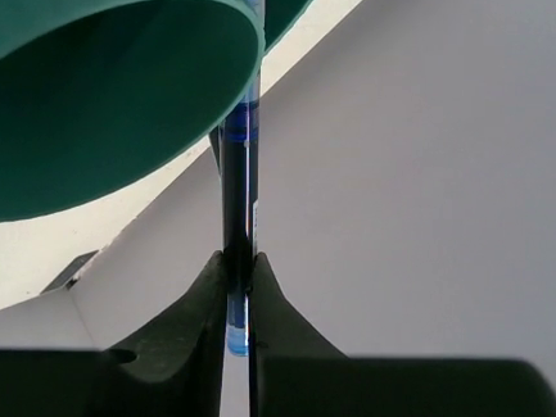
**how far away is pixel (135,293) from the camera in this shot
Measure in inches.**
~24.8 in.

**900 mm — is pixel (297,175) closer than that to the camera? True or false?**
True.

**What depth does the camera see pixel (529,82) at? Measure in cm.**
~36.4 cm.

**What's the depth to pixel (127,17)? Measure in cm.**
~11.4 cm.

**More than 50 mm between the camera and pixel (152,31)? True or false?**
True.

